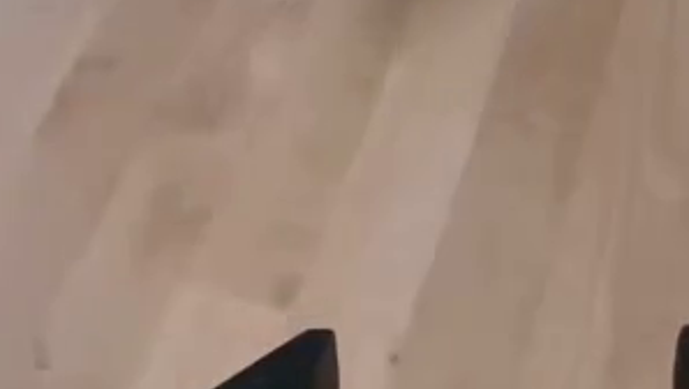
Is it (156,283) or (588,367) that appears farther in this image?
(156,283)

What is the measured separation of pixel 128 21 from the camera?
1.235 ft

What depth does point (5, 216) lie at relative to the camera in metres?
0.34

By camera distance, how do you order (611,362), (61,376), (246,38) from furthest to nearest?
(246,38) → (61,376) → (611,362)

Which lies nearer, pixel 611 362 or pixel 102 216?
pixel 611 362

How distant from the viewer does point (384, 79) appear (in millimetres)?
344

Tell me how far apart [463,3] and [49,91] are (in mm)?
196

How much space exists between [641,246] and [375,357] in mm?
117

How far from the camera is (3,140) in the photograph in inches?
14.01

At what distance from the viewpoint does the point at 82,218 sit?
13.14 inches

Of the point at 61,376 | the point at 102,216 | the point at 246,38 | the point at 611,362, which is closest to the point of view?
the point at 611,362

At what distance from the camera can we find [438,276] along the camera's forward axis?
0.30 meters

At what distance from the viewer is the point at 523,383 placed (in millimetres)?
278

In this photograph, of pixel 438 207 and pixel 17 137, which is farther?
pixel 17 137

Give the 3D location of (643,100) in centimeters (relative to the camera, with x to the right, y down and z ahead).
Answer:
(13.4, -4.2, 32.3)

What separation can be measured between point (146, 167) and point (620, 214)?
20.5 centimetres

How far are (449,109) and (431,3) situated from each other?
6.0 cm

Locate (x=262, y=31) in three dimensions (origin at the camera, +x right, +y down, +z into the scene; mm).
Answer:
(-37, -76, 365)

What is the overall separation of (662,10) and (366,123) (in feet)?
0.49

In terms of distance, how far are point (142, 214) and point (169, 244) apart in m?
0.02

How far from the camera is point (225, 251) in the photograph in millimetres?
318

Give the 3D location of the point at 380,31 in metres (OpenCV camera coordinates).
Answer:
(0.018, -0.076, 0.357)

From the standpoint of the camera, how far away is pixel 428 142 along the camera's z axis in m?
0.33
